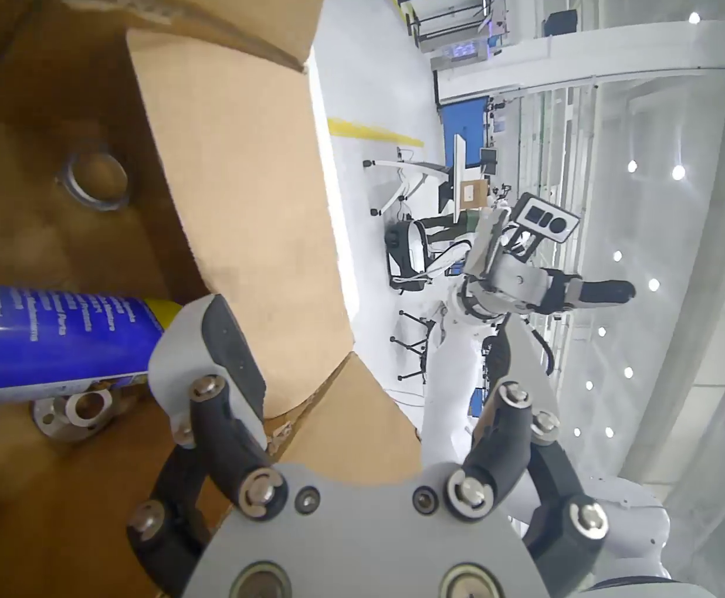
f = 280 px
please estimate depth for the spot at pixel (67, 411)
Answer:
Approximately 0.18 meters
What distance separates the spot at pixel (204, 352) from the camera?
Answer:
Approximately 0.09 meters
Say which is more distant from the camera: the spot at pixel (657, 201) or the spot at pixel (71, 244).
Answer:
The spot at pixel (657, 201)
